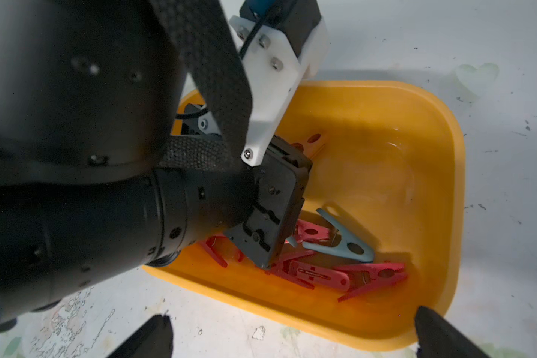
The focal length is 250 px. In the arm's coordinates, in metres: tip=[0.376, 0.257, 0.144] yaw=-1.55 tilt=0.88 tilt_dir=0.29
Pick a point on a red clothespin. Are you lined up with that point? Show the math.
Red clothespin: at (386, 273)
Going straight down, the gripper lands at: (330, 305)
Offset right in the picture ≈ 0.041 m
Offset up in the picture ≈ 0.020 m
Picture right, in the arm's axes = (cos(yaw), sin(yaw)) = (cos(-1.55), sin(-1.55)) = (0.021, -1.000)
Picture up, in the arm's axes = (-sin(yaw), cos(yaw)) = (1.000, 0.021)
Move = offset right · picture right + offset up · picture up = 0.041 · (0.021, -1.000) + 0.020 · (1.000, 0.021) = (0.021, -0.041) m
Goal = tip + move = (0.376, 0.257) + (0.021, -0.041) = (0.397, 0.216) m
Length of the move = √(0.021² + (-0.041)²) = 0.046 m
Lined up (within 0.02 m)? 0.046 ≥ 0.02, so no
